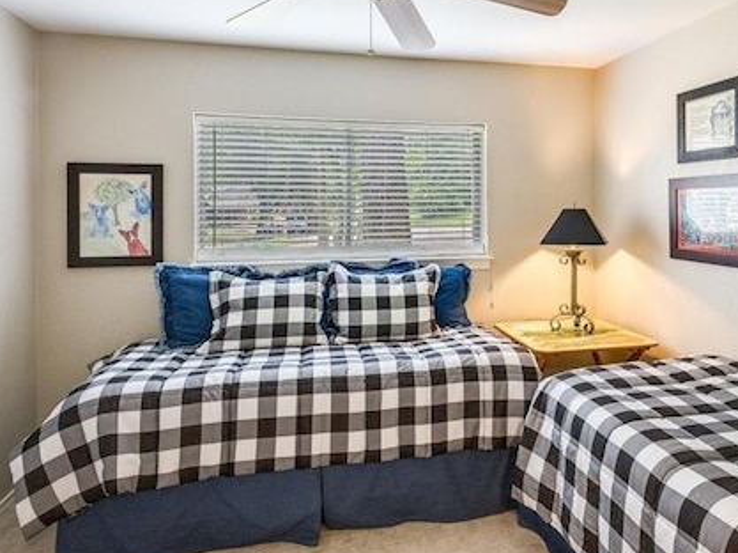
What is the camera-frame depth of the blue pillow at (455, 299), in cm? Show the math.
Edge pixels: (455, 264), (453, 327)
Actual size parallel to the image plane ~ 37.2 cm
Apparent size = sqrt((455 - 453)**2 + (327 - 264)**2) = 63 px
Focal length ~ 580 px
Depth = focal length * actual size / apparent size = 580 * 37.2 / 63 = 342.5 cm
